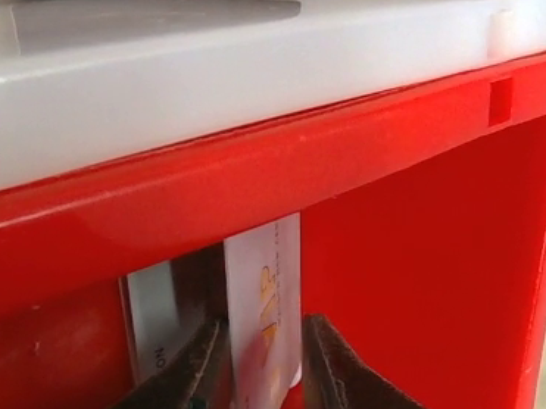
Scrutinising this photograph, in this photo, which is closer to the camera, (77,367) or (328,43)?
(328,43)

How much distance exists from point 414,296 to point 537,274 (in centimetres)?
3.4

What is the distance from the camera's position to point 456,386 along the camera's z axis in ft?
0.516

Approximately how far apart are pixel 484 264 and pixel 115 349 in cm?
9.0

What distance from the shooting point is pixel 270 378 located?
15.9 centimetres

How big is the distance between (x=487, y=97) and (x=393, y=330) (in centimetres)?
8.5

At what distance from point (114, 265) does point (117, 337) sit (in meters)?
0.100

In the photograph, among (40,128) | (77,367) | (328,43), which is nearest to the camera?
(40,128)

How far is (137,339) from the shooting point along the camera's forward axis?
0.498 ft

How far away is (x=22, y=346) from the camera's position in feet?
0.448

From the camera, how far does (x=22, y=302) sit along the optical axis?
0.055m

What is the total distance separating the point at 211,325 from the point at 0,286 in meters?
0.080

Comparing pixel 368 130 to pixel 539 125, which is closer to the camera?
pixel 368 130

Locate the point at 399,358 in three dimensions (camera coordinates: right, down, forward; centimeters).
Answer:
(3.4, 4.1, 16.9)

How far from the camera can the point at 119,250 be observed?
6.1cm

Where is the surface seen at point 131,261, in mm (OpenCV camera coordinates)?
(-14, 6, 62)

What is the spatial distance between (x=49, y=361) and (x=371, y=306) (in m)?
0.083

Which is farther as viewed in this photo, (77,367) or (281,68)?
(77,367)

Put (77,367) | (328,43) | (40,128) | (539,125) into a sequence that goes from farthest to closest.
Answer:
1. (77,367)
2. (539,125)
3. (328,43)
4. (40,128)

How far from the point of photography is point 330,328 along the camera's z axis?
0.128m

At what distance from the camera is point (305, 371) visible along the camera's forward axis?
0.414 ft

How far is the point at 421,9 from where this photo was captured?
0.087 m

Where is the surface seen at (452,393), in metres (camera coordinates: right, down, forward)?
(0.046, 0.048, 0.159)
